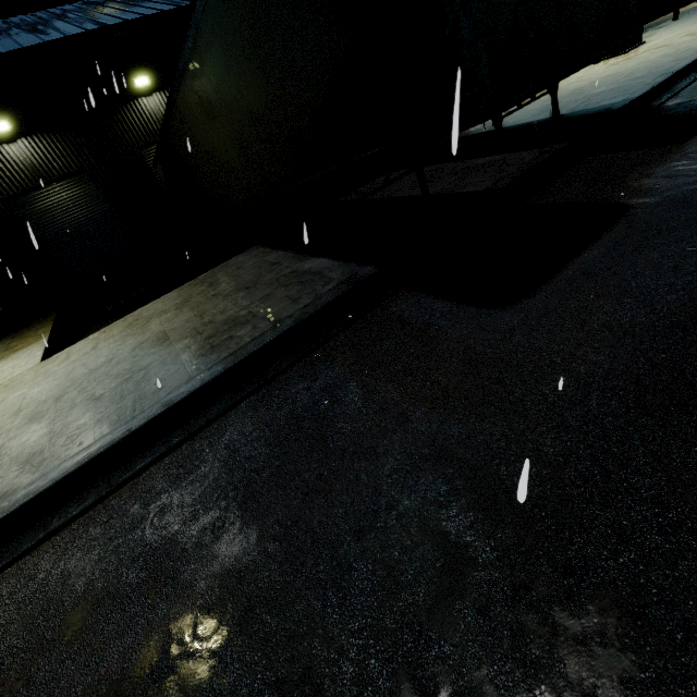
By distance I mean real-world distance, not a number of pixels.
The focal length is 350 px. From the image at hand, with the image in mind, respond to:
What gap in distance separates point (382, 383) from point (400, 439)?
29.2 inches

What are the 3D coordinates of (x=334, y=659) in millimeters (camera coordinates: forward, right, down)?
(1854, -72, 1654)

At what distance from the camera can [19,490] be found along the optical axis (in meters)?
3.71

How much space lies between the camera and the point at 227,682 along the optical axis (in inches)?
76.4

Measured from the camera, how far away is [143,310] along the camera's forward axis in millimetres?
7965

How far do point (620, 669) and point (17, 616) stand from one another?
13.4 ft

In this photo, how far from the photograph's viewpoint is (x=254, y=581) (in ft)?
7.69

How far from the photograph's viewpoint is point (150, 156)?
14.5m

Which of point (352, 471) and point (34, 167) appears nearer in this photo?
point (352, 471)

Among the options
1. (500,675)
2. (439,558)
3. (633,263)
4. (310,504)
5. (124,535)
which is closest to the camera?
(500,675)

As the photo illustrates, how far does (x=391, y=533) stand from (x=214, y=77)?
7.26 metres

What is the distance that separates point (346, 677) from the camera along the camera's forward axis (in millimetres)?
1776

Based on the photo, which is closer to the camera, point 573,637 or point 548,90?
point 573,637

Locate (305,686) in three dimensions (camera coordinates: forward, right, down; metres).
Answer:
(1.81, -0.22, 1.75)

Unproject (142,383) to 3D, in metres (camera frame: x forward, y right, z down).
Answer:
(4.83, -2.86, 0.49)

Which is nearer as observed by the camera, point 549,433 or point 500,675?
point 500,675

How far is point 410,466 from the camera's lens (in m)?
2.62

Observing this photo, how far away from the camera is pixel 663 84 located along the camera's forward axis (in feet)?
26.5

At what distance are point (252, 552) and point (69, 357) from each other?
6.86 metres

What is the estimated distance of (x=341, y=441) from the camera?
10.0ft

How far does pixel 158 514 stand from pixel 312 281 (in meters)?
3.80

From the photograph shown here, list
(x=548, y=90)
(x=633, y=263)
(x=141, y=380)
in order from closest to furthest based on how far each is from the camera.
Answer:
(x=633, y=263)
(x=141, y=380)
(x=548, y=90)

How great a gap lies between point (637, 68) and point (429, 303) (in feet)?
40.3
